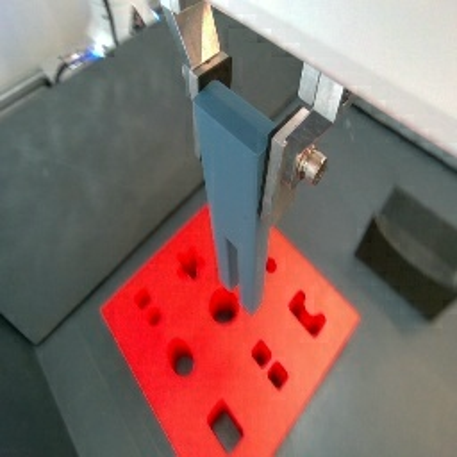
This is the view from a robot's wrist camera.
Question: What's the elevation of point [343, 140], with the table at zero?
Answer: 0.0 cm

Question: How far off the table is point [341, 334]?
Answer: 5.0 cm

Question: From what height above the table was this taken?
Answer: 37.5 cm

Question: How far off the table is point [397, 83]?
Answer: 33.4 cm

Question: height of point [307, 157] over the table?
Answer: 29.2 cm

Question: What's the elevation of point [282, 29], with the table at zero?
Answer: 33.3 cm

